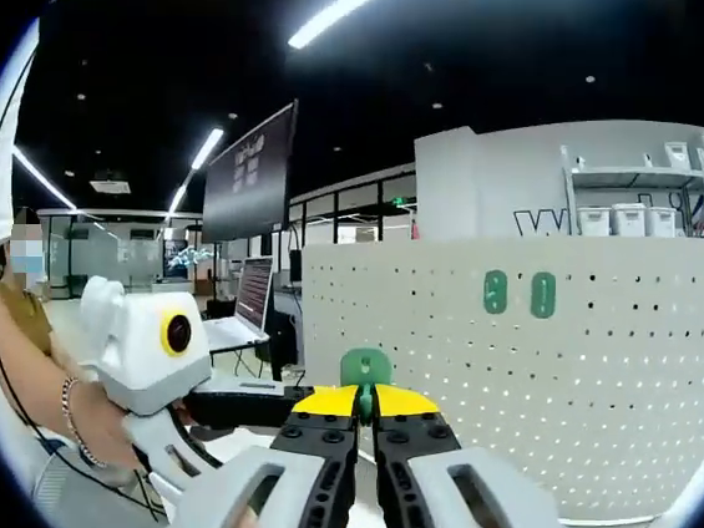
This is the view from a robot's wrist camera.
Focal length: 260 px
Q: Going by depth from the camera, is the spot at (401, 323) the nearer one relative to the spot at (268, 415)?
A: no
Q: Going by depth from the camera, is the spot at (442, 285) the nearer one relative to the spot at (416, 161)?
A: yes
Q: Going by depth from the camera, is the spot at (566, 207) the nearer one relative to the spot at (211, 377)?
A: no
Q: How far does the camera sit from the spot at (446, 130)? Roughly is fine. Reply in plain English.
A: 263 centimeters from the camera.
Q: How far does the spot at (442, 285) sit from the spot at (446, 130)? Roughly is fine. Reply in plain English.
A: Close to 299 centimeters.
